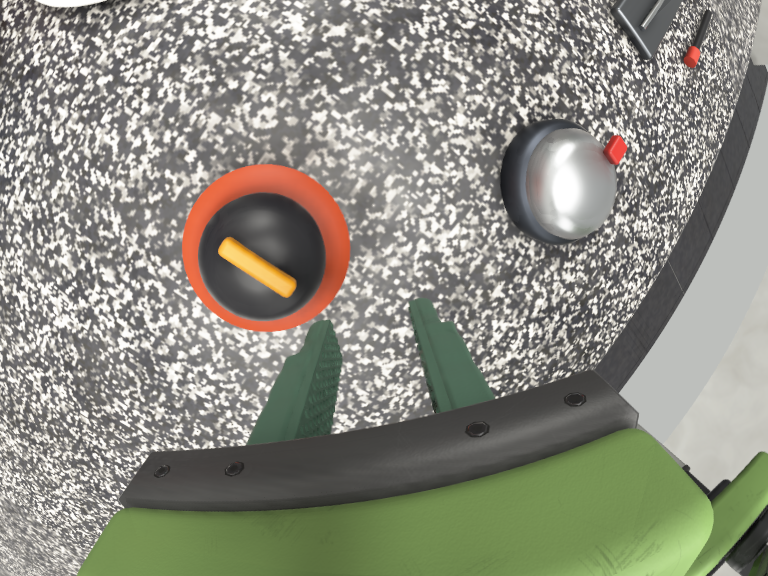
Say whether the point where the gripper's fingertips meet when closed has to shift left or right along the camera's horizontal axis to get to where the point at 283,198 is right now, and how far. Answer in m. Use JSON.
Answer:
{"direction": "left", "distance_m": 0.048}

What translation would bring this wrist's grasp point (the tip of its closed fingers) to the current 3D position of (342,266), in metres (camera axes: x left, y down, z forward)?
(0.020, -0.035, 0.036)

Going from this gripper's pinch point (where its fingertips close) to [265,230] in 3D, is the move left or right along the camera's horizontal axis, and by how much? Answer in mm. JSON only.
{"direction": "left", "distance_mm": 54}

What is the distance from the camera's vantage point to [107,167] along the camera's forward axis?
21.0cm

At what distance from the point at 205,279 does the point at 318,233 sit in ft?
0.221

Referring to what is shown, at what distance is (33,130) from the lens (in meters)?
0.179

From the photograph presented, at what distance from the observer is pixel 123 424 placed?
0.275 m

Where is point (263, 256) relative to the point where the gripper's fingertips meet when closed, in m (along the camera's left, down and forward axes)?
(0.056, -0.038, -0.008)

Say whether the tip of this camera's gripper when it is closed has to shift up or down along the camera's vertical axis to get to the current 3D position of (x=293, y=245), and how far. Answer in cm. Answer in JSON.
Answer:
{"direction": "up", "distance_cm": 4.3}

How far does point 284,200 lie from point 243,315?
6.7cm

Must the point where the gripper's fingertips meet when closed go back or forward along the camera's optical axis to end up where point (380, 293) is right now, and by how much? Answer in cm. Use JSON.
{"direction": "forward", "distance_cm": 10.5}

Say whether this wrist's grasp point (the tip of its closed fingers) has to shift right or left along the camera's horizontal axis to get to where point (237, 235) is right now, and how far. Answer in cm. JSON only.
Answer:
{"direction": "left", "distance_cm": 6.9}

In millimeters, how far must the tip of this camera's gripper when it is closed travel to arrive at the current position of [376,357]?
128

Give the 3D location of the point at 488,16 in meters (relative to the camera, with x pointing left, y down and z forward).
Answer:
(-0.086, -0.223, 0.234)

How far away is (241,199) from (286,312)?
0.066m

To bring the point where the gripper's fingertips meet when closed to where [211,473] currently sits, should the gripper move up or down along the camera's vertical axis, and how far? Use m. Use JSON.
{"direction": "down", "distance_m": 0.018}

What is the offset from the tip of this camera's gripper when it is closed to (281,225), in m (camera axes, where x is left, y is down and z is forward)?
(0.047, -0.053, -0.008)

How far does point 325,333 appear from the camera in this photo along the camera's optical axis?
163mm

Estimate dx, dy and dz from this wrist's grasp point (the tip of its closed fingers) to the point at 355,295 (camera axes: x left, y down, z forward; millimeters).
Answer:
(18, -16, 101)

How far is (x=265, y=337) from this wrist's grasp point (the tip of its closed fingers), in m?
0.133
